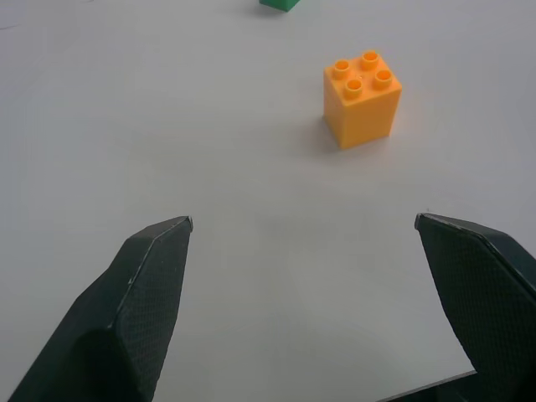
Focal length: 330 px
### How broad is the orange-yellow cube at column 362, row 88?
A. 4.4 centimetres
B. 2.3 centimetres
A.

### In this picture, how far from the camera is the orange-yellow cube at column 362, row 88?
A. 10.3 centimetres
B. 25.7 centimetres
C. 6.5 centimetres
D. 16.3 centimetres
D.

